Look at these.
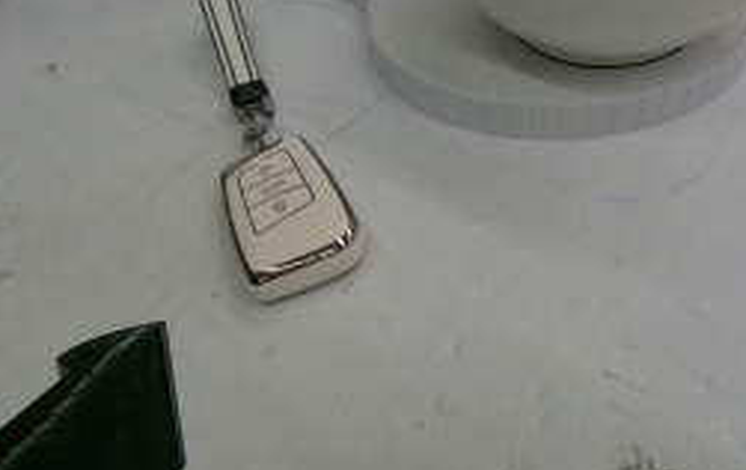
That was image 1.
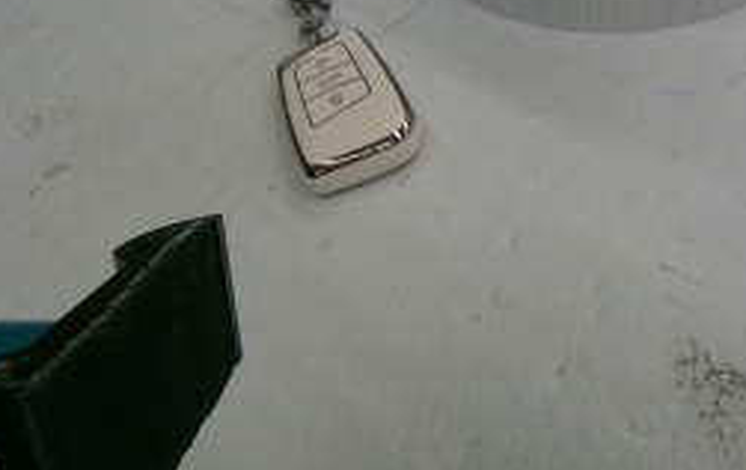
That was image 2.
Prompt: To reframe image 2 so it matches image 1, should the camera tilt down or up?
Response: Up.

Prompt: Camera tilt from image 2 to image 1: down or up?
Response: Up.

